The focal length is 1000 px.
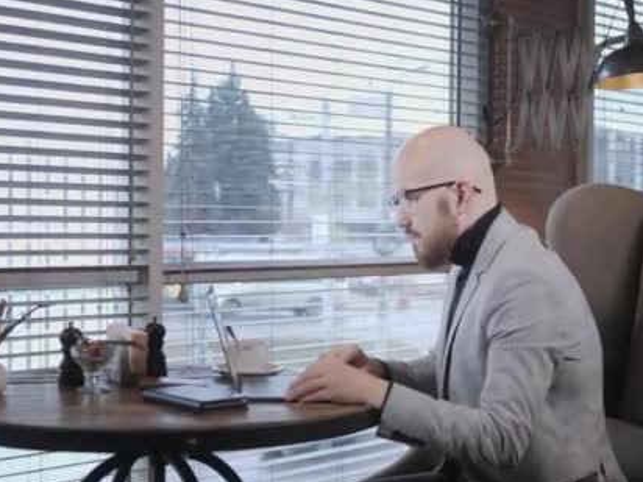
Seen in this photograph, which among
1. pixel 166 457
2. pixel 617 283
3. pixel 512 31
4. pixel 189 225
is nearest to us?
pixel 166 457

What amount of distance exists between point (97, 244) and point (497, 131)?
1.96 meters

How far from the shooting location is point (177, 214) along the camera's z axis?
316 centimetres

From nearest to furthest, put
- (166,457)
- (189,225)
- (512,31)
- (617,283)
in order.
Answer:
1. (166,457)
2. (617,283)
3. (189,225)
4. (512,31)

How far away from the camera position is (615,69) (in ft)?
11.8

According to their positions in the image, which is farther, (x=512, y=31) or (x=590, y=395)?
(x=512, y=31)

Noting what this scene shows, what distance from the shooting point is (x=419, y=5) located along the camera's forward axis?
403 centimetres

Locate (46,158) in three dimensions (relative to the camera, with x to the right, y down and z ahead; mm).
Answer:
(-788, -236, 2825)

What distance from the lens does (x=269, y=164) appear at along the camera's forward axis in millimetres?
3431

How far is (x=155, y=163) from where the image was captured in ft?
10.0

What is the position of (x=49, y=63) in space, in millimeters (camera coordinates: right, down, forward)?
(-781, -511, 2833)

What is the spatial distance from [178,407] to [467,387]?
2.09 ft

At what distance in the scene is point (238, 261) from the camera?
10.9 ft

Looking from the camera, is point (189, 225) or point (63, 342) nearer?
point (63, 342)

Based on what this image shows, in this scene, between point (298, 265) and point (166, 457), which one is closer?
point (166, 457)

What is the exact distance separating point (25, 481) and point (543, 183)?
2601 mm

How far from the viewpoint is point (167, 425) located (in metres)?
1.82

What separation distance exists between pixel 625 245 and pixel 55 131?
1606mm

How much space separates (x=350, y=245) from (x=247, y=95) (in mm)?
729

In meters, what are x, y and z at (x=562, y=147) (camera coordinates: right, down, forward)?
(1.07, -0.42, 4.50)

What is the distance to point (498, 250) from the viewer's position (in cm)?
222

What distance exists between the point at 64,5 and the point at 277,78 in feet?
2.79

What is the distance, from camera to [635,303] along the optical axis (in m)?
2.60
